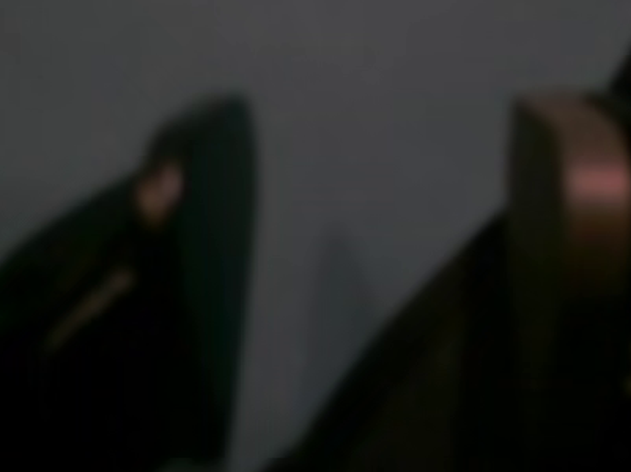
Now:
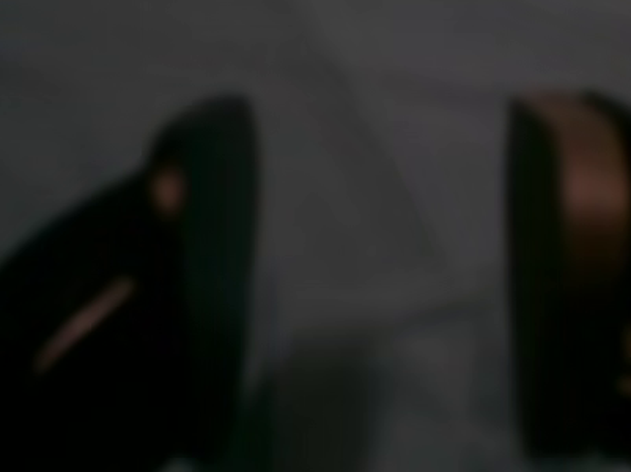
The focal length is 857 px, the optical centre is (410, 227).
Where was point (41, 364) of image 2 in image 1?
on the gripper
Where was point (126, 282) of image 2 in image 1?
on the gripper
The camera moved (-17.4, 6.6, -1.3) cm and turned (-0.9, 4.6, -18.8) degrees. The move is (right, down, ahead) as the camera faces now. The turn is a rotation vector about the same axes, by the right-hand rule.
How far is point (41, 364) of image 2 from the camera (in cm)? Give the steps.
Match in image 1: it moves with the camera, so can't triangulate
Depth by eye ≈ 7.0 cm
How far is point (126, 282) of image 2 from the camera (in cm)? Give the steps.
Match in image 1: it moves with the camera, so can't triangulate
Depth by eye ≈ 7.9 cm
